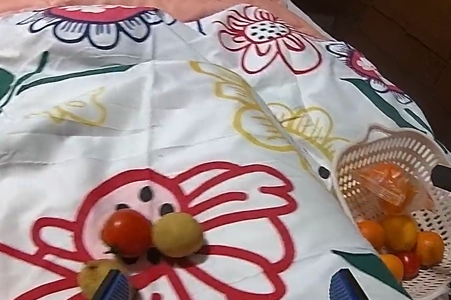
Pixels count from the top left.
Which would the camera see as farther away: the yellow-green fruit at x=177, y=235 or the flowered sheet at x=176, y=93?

The flowered sheet, it's more distant.

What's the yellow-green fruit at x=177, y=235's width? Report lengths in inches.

Looks like 1.1 in.

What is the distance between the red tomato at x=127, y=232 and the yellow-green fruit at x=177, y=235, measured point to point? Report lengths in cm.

I'd say 2.8 cm.

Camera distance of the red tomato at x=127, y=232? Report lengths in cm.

Maybe 17.8 cm.

